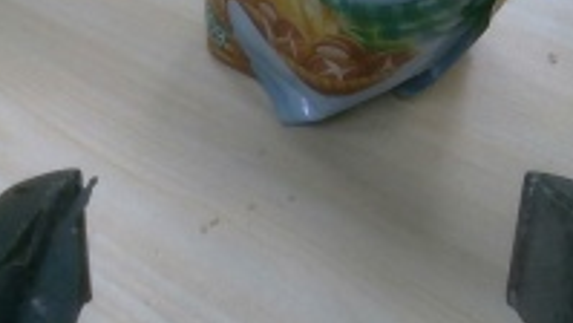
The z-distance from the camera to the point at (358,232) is 17 cm.
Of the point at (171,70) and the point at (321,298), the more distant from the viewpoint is the point at (171,70).
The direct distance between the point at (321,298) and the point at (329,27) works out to 7 cm.
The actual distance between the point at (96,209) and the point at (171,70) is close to 6 cm.
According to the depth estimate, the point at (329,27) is 16 cm from the camera.
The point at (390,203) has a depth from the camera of 18 cm.
